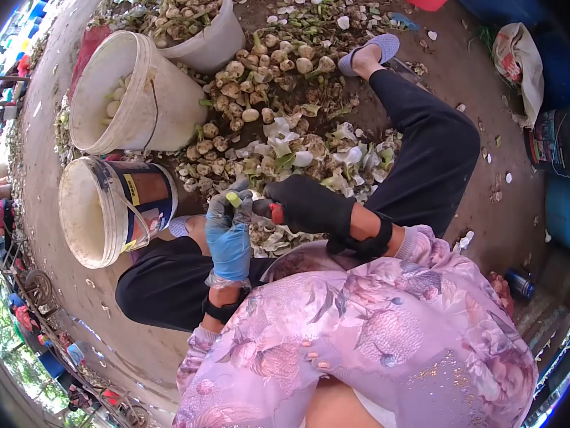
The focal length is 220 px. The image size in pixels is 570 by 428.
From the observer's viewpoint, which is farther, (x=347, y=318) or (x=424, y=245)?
(x=424, y=245)

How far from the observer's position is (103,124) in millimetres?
424

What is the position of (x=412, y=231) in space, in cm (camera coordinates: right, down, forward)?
(17.5, 2.4, 26.1)

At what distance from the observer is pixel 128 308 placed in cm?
28.7

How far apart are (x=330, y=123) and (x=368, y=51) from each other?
264 mm

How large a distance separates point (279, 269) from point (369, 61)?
56.9 centimetres

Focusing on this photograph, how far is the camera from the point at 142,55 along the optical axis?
28.0 centimetres

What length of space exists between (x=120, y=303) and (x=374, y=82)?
74.6cm

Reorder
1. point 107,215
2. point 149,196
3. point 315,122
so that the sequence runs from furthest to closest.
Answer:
point 315,122, point 149,196, point 107,215

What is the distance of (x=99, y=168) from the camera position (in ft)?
1.232

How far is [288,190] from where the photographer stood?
26.5cm

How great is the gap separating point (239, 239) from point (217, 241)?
29 millimetres

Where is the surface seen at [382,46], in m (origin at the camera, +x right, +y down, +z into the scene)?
(0.296, -0.503, 0.463)

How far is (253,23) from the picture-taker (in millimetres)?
560

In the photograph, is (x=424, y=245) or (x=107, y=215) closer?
(x=424, y=245)

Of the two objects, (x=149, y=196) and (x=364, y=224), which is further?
(x=149, y=196)

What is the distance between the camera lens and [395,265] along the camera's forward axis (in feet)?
0.770

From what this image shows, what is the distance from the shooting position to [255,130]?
2.113ft

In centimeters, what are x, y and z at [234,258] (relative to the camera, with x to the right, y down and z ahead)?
(-6.3, 5.5, 26.5)

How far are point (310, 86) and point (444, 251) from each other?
560 mm

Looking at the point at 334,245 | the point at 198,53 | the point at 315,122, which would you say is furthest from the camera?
the point at 315,122

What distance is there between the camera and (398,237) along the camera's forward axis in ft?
0.825

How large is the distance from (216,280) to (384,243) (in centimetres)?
22.3
